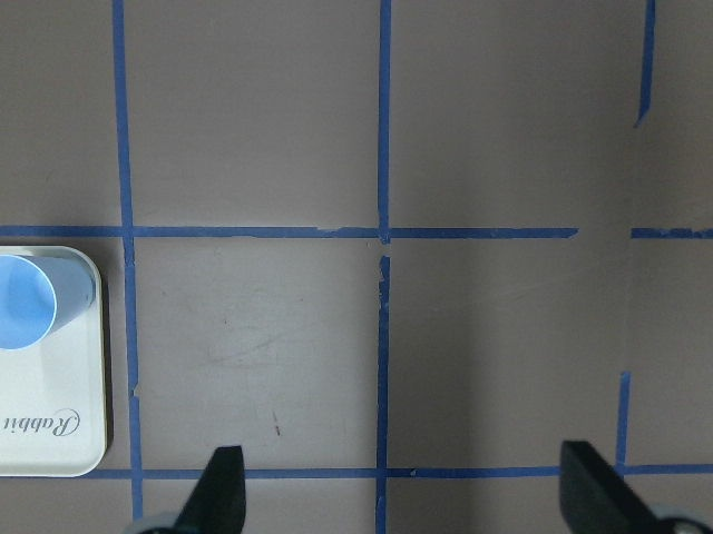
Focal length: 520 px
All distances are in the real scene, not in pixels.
Next, the distance between point (95, 396) and point (533, 286).
43.8 cm.
Next, the distance between point (326, 497) and point (192, 428).
15.1 cm.
Next, the distance between point (369, 121) and point (566, 109).
18.5 cm.
what is distance of point (533, 286) to the camera
50.2 cm.
please estimate depth for point (566, 109)
48.4 cm.
Find the depth of point (95, 396).
50.0 cm.
